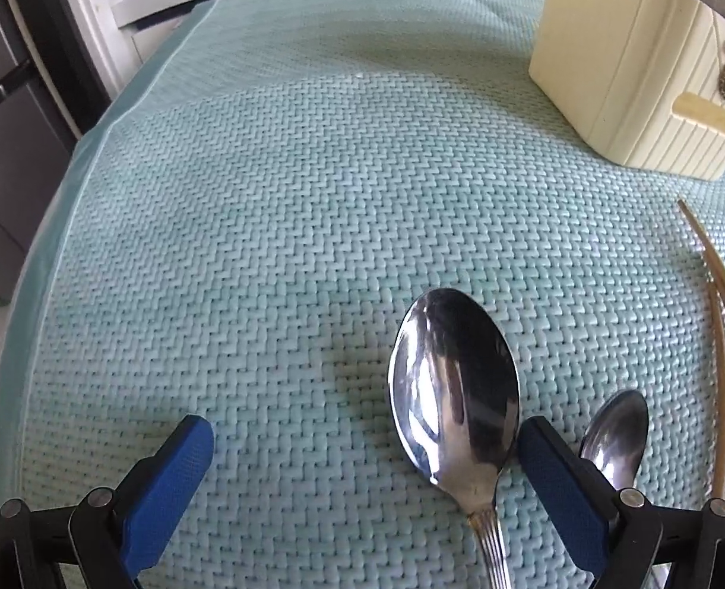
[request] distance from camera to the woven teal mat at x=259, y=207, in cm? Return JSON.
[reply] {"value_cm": 16.0}
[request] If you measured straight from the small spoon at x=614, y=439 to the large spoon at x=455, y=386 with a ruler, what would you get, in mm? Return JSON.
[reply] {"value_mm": 55}
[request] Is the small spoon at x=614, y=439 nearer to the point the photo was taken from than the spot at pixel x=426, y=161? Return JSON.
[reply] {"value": true}
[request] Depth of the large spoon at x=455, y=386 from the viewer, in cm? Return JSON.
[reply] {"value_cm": 10.5}
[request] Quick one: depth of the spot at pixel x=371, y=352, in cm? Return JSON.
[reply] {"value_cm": 12.5}
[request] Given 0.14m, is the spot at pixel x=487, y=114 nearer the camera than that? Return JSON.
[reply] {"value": false}
